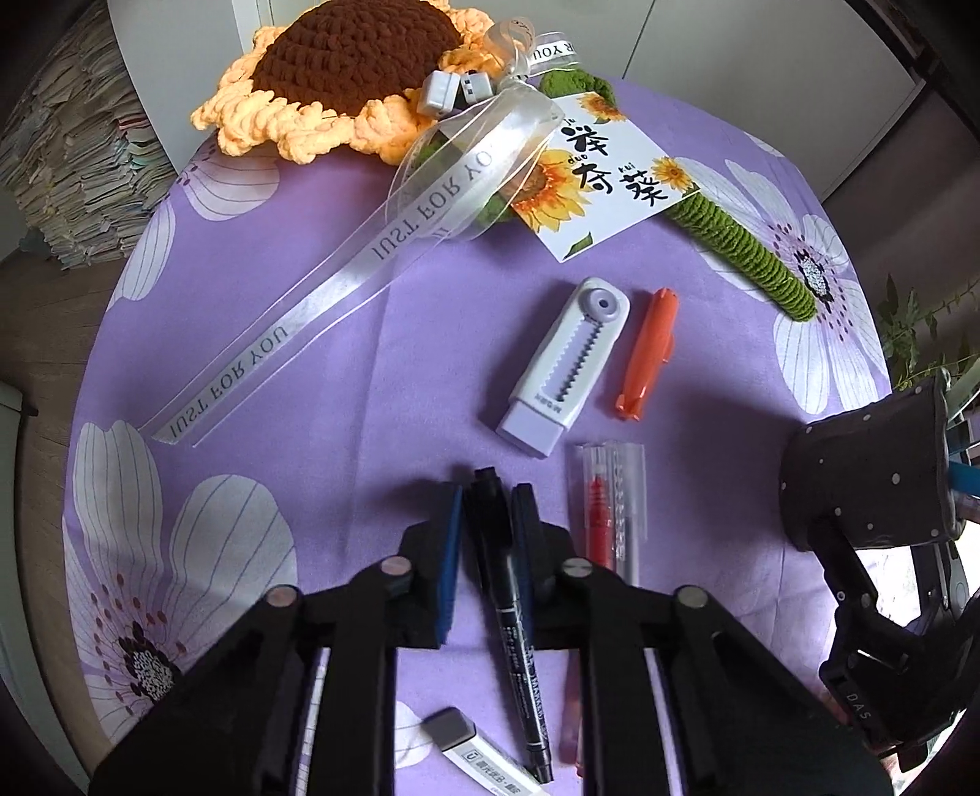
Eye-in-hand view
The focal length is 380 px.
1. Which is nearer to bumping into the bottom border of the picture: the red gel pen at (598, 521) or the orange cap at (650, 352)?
the red gel pen
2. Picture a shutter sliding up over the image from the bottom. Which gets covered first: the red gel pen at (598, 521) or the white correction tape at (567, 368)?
the red gel pen
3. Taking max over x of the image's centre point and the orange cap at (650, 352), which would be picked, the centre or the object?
the object
